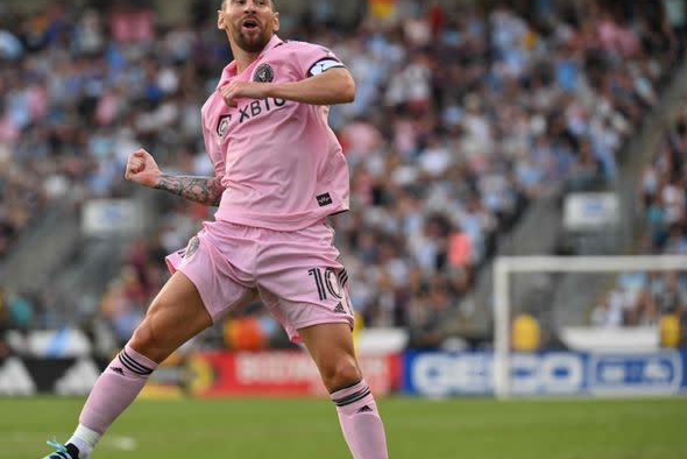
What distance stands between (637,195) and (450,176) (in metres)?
5.43

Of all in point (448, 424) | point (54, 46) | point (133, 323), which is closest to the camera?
point (448, 424)

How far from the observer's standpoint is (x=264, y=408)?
41.9m

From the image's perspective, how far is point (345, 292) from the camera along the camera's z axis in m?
14.8

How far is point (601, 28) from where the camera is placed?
183 ft

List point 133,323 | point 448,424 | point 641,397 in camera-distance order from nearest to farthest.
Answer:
point 448,424 < point 641,397 < point 133,323

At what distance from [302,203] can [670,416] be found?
69.0ft

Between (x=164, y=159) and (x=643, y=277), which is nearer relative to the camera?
(x=643, y=277)

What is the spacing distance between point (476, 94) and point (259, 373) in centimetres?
952

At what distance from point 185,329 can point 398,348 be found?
33.5 metres

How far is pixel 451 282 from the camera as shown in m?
49.6

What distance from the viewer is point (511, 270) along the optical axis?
46775mm

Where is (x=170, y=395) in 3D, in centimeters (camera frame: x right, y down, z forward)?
(-310, 297, 4945)

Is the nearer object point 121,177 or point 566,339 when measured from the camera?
point 566,339

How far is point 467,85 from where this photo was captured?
186ft

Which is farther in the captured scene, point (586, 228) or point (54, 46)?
point (54, 46)

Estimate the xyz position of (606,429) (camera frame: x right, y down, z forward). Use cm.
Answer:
(304, 231, 3201)

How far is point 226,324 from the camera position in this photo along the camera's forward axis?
2053 inches

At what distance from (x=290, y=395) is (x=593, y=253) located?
19.4 ft

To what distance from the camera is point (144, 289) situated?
175ft

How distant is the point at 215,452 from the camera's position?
94.5ft

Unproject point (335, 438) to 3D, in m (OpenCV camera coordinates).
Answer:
(-0.09, 2.37, 31.35)

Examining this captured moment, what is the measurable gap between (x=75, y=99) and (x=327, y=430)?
30042 millimetres
